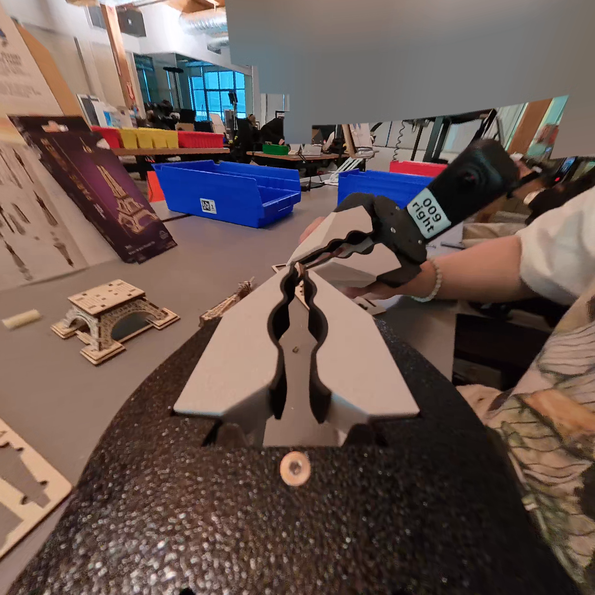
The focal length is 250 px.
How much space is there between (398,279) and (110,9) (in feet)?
25.213

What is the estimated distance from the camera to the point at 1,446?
0.516ft

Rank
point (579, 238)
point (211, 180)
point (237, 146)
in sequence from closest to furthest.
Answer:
point (579, 238) < point (211, 180) < point (237, 146)

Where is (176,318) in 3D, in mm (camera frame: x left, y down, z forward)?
(132, 22, 271)

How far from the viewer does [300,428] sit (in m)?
0.181

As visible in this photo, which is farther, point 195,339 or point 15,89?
point 15,89

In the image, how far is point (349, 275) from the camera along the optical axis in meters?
0.172

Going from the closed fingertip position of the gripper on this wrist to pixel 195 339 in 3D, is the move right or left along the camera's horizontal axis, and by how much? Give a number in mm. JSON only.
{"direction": "left", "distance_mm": 35}

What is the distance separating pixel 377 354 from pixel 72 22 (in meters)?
8.604

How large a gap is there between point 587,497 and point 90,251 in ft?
1.776

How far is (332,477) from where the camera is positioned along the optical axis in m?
0.049

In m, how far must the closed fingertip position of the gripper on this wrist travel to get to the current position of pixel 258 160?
3.737

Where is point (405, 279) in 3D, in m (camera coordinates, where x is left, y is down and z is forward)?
(-0.088, -0.015, 0.204)

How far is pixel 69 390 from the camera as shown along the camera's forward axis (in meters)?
0.195

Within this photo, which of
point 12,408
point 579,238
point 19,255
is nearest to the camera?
point 12,408

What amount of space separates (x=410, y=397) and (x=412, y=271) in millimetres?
171

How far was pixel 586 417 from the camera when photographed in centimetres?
16.4

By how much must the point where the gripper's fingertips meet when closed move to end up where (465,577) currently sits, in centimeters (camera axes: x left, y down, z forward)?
(-2.6, 5.7, -11.5)

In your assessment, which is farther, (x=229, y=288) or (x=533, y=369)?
(x=229, y=288)

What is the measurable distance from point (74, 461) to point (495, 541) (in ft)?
0.702

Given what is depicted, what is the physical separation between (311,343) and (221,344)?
0.179 m

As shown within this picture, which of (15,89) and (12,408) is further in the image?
(15,89)

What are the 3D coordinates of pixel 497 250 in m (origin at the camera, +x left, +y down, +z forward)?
(-0.268, -0.063, 0.335)

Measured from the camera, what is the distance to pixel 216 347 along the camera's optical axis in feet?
0.273

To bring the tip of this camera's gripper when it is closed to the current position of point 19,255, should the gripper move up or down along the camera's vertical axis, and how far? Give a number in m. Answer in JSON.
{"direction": "up", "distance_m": 0.037}

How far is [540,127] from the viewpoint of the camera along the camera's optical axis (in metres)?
2.852

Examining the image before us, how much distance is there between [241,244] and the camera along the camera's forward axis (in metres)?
0.470
